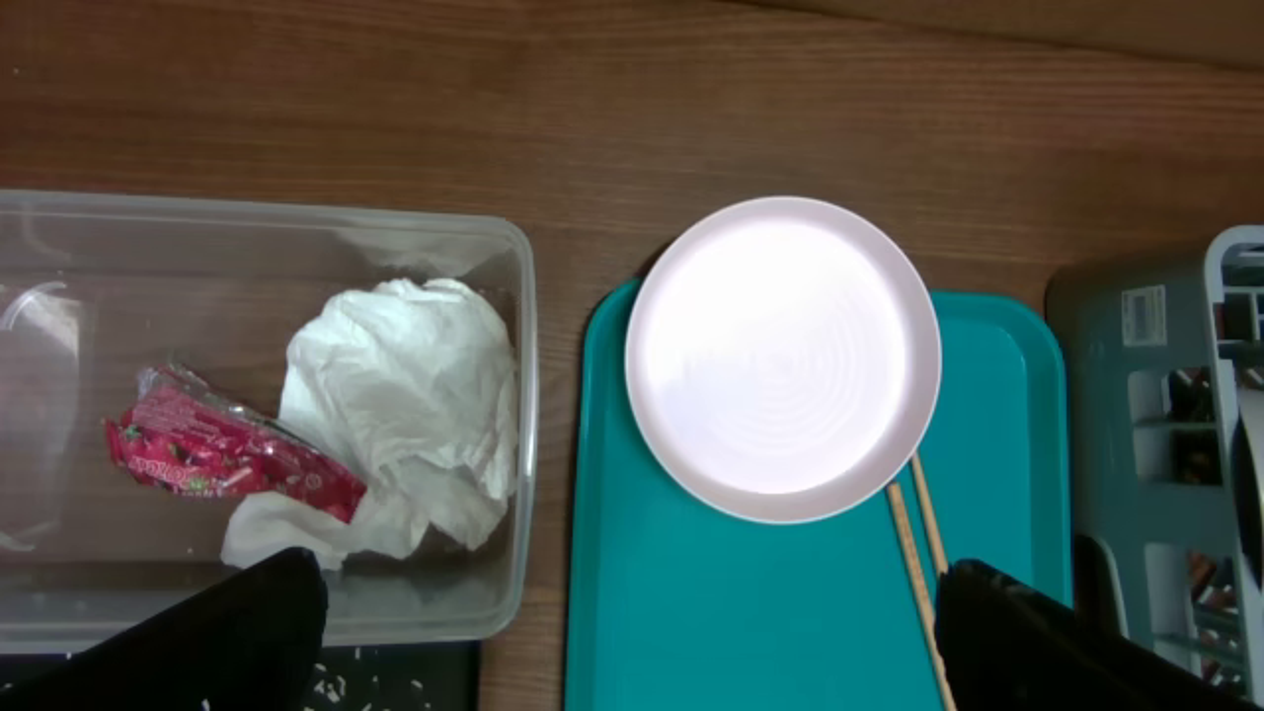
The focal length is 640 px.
Is the white bowl near 783,328 less than 31cm in width?
Options: No | Yes
Answer: Yes
If the white bowl near 783,328 marks the destination, how far should the white napkin near 401,384 travel left/right, up/down and forward/back as the camera sees it?
Options: left: 22cm, up: 3cm, forward: 4cm | right: 22cm, down: 3cm, forward: 4cm | left: 22cm, down: 3cm, forward: 4cm | right: 22cm, up: 3cm, forward: 4cm
Answer: right: 22cm, up: 3cm, forward: 4cm
Vertically in the frame, which direction is the white bowl near 783,328 from the red wrapper near 200,447: down or up?
Options: up | down
Answer: up
To reach the red wrapper near 200,447, does the white bowl near 783,328 need to go left or right, judging by the image?
Options: right | left
Answer: left
